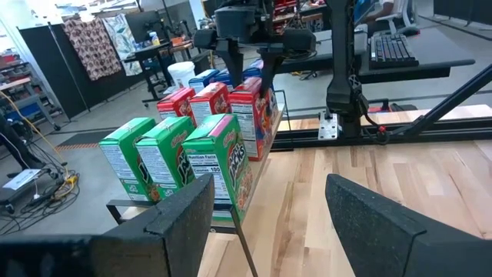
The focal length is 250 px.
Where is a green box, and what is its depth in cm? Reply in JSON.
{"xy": [117, 145], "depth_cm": 32.5}
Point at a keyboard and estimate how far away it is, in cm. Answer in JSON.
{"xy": [392, 54], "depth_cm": 95.0}
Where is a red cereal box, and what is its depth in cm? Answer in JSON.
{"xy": [173, 106], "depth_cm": 43.2}
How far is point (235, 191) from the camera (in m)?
0.301
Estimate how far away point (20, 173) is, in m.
2.779
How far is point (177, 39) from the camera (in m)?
4.472
